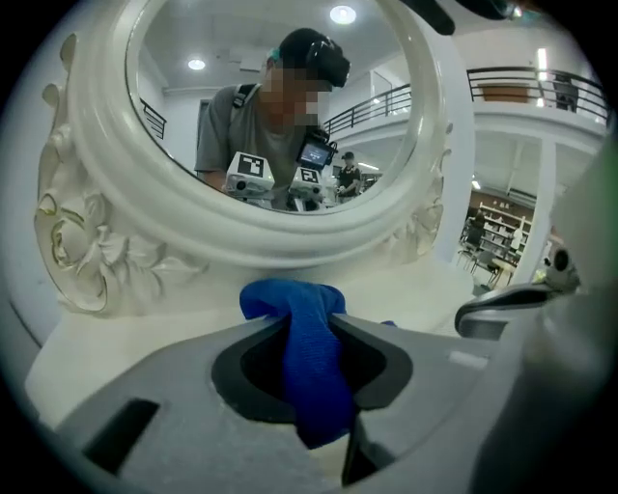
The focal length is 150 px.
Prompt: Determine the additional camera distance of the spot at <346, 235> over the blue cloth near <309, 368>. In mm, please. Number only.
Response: 72

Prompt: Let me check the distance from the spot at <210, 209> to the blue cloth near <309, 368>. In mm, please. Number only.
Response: 119

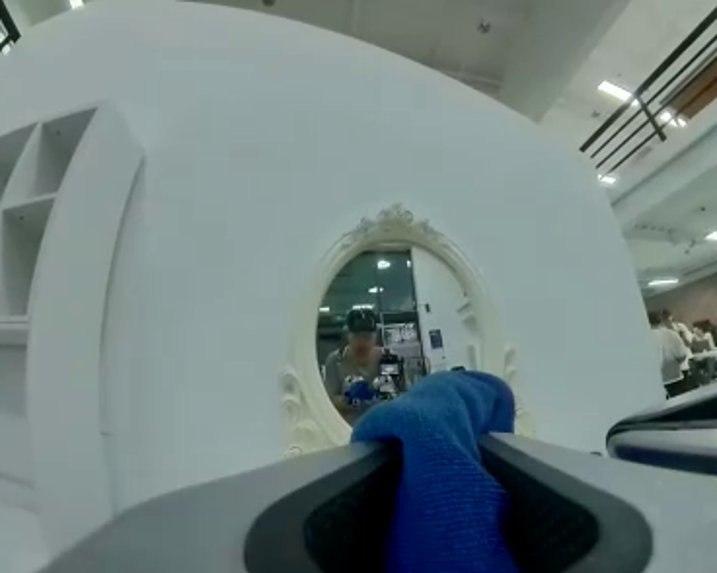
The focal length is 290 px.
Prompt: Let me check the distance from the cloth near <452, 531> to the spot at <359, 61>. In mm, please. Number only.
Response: 1636

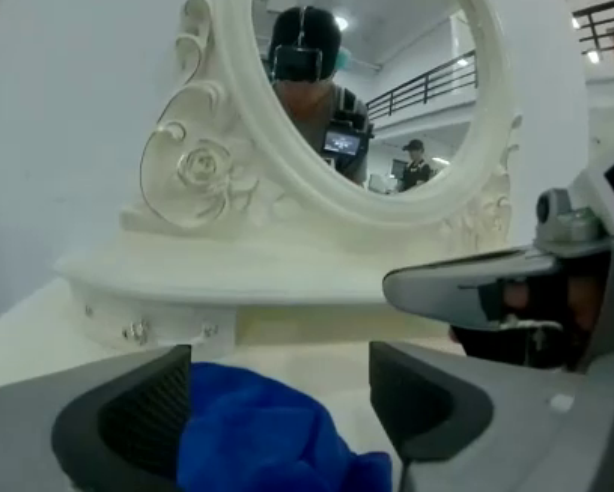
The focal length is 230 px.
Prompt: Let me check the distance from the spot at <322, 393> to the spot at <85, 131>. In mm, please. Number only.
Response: 462

